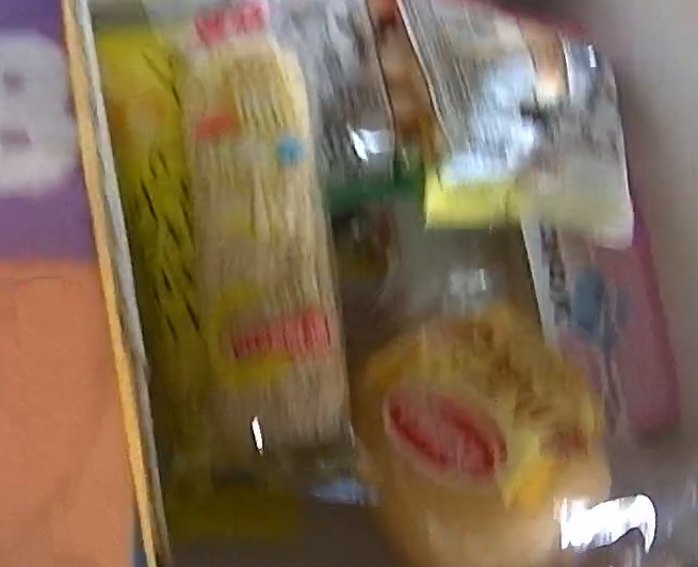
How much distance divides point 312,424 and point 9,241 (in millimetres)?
98

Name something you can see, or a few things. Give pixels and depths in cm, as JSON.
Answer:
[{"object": "long rice-cracker bar", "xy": [260, 230], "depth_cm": 16.8}, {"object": "round bun", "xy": [472, 451], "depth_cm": 15.6}]

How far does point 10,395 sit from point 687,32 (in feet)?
0.666

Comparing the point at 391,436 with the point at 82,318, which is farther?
the point at 82,318

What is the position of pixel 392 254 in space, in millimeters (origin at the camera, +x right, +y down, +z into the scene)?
(11, -7, 201)

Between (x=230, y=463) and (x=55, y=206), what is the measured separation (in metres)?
0.089

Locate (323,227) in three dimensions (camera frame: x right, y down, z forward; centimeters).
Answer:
(-0.5, -1.2, 17.2)

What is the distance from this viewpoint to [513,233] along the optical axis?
0.210 metres

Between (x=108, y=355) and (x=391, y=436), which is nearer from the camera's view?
(x=391, y=436)

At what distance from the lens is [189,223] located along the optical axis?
171mm

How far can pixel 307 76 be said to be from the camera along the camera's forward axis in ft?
0.611

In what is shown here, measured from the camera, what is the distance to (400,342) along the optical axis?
17.2cm

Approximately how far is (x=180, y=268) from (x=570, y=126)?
107 mm

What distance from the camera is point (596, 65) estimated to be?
0.210 metres

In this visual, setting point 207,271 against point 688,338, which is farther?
point 688,338

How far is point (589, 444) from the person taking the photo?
0.522 feet

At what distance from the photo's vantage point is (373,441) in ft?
0.531

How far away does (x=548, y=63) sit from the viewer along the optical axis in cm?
20.1
